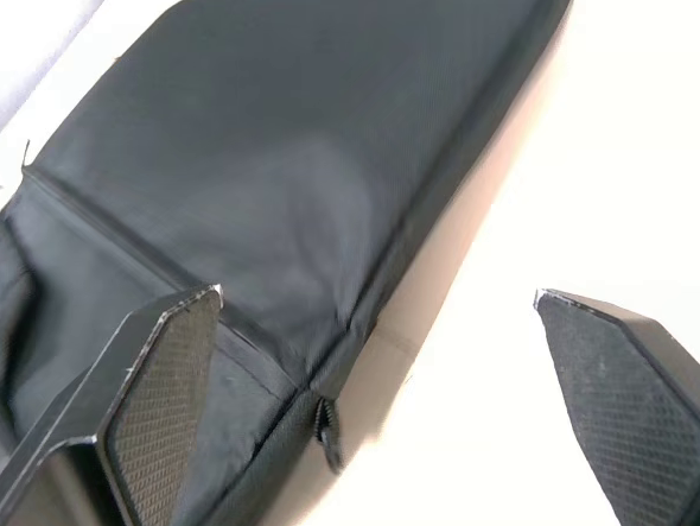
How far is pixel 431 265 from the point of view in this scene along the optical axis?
0.190m

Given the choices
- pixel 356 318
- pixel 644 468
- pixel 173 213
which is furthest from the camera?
pixel 173 213

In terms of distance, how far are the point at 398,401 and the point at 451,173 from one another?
0.086m

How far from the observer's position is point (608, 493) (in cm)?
7.8

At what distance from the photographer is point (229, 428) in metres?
0.153

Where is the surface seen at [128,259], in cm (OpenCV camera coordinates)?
(-10.8, -0.2, 22.4)

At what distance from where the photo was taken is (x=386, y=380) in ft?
0.577

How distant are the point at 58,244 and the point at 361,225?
0.193 meters

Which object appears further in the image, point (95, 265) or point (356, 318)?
point (95, 265)

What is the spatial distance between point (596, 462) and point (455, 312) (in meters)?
0.095

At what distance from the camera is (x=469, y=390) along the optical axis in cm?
15.8

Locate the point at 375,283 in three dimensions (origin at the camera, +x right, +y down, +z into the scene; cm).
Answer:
(0.8, 0.7, 15.7)

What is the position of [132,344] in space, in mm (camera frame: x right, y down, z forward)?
(-33, 12, 69)

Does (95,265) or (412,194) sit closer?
(412,194)

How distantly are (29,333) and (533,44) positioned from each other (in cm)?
27.8

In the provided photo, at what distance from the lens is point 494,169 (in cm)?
19.7

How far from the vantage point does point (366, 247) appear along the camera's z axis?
0.164 metres

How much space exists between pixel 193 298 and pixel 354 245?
87 mm

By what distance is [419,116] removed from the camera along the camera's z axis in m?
0.188

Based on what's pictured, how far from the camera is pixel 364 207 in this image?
175 mm

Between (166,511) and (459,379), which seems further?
(459,379)

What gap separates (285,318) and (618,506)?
0.112 meters

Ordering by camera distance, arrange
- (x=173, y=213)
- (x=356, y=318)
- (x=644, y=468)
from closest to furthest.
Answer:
(x=644, y=468), (x=356, y=318), (x=173, y=213)
